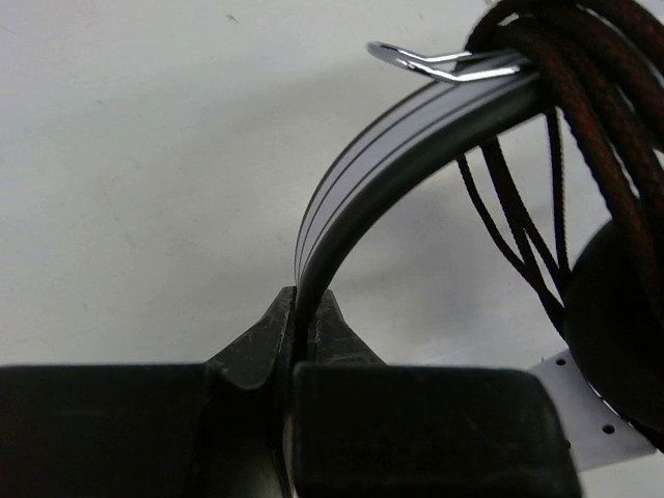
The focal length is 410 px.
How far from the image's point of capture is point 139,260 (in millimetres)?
319

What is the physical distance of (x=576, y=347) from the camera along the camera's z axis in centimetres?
15.8

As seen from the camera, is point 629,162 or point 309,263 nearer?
point 629,162

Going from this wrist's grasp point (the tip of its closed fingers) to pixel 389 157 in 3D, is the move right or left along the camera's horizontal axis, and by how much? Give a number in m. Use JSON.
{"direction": "right", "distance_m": 0.021}

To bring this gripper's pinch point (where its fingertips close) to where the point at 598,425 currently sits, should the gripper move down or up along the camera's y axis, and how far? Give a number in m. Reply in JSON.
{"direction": "down", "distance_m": 0.050}

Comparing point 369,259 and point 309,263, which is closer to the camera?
point 309,263

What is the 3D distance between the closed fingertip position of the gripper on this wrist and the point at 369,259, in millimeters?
175

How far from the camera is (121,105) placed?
12.43 inches

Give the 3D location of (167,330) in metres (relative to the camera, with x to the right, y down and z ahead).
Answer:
(-0.124, 0.061, 0.320)

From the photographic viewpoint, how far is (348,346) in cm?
9.1

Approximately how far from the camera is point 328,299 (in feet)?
0.42

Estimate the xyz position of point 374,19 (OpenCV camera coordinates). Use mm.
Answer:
(39, -182, 315)

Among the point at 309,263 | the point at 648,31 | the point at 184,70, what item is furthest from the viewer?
the point at 184,70

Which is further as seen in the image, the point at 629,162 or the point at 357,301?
the point at 357,301

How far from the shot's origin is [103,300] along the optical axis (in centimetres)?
32.0

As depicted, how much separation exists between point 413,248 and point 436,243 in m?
0.02

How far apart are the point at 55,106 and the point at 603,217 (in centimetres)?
44.0

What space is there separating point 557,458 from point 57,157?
37.7 centimetres

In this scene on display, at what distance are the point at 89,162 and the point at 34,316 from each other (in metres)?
0.13

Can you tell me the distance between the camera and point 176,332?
32.0 cm

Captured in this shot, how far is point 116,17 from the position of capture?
1.030 ft

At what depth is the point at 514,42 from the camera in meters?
0.09

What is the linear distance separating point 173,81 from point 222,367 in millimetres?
301

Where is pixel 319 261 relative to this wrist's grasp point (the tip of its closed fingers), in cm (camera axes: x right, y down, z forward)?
(0.4, -1.4, -4.4)

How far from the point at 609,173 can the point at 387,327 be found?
0.25 m

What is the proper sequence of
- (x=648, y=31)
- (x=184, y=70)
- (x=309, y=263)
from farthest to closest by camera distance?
(x=184, y=70) → (x=309, y=263) → (x=648, y=31)

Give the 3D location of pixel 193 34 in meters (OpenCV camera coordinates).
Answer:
(-0.102, -0.170, 0.314)
